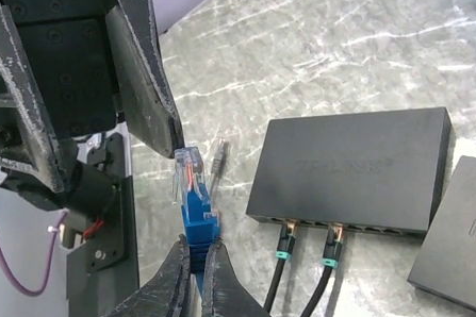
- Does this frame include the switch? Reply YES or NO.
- YES.
